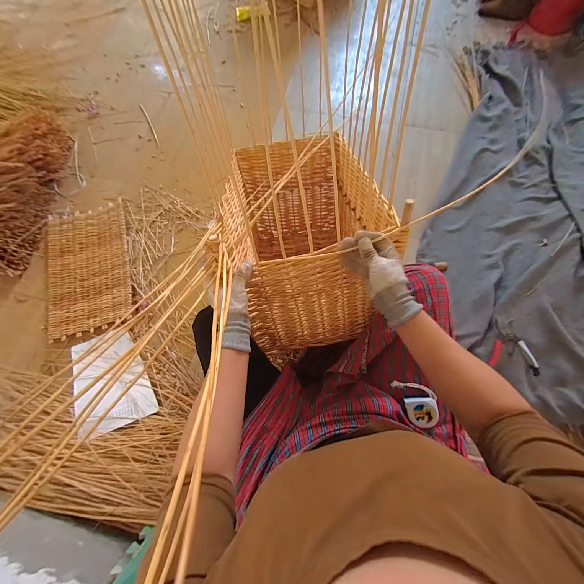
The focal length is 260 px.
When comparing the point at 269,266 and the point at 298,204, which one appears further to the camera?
the point at 298,204

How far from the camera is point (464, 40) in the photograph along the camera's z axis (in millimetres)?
1288

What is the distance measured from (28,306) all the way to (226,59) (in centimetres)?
153.7

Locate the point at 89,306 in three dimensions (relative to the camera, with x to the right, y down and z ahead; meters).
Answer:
(-0.779, 0.058, 0.981)

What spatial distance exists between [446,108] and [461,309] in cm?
98.4

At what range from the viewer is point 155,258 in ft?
3.435

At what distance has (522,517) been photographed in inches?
7.27

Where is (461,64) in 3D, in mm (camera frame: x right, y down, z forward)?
(837, -1125, 1264)

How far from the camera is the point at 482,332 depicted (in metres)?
0.832

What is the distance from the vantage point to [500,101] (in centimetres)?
115.0

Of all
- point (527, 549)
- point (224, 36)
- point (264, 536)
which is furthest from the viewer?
point (224, 36)

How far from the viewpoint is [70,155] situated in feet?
3.910

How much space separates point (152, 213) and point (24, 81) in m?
1.093

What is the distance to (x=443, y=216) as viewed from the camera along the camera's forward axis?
3.458ft

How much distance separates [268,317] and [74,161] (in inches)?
52.22

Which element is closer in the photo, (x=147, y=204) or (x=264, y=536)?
(x=264, y=536)

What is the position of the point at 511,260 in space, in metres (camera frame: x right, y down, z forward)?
(0.807, -0.116, 0.940)

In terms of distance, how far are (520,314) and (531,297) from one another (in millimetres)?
65

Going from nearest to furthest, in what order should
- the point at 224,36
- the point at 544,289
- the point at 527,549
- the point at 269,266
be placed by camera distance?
1. the point at 527,549
2. the point at 269,266
3. the point at 544,289
4. the point at 224,36

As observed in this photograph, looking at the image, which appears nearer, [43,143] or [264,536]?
[264,536]

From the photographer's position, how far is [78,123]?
1.249 metres

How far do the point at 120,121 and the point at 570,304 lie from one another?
2.001m

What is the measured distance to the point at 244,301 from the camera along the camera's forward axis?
448mm
